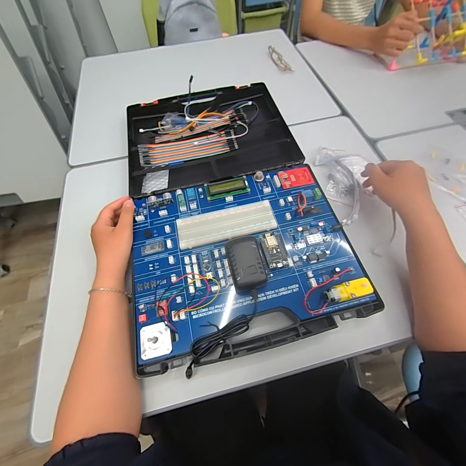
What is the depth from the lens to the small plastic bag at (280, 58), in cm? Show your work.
Opposite edges: (268, 45), (290, 72)
True span parallel to the image plane ≈ 10.6 cm
Span in the image = √((290 - 268)² + (72 - 45)²) = 35 px
Focal length ≈ 220 px
Distance from the camera = focal length · true span / span in the image = 220 · 10.6 / 35 = 66.6 cm
